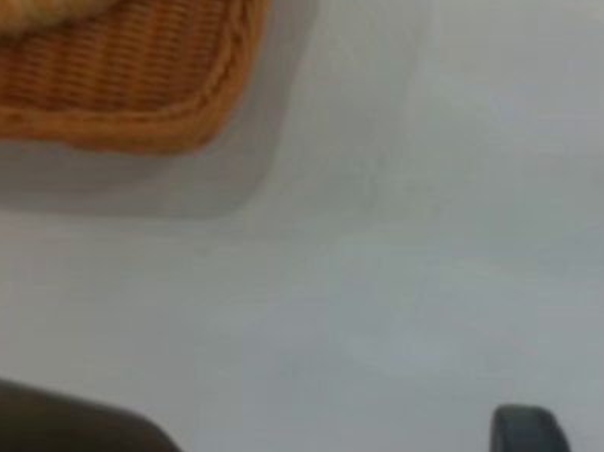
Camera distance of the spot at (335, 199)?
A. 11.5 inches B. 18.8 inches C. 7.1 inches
B. 18.8 inches
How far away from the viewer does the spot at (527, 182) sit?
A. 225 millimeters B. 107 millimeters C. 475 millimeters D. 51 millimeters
C. 475 millimeters
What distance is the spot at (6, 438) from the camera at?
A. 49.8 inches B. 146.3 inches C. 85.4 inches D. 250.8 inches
A. 49.8 inches
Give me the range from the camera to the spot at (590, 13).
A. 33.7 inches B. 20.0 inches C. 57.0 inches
B. 20.0 inches
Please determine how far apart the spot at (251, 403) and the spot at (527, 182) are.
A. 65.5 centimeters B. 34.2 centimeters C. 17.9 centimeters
C. 17.9 centimeters
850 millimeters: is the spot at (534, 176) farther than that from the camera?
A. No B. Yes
A. No
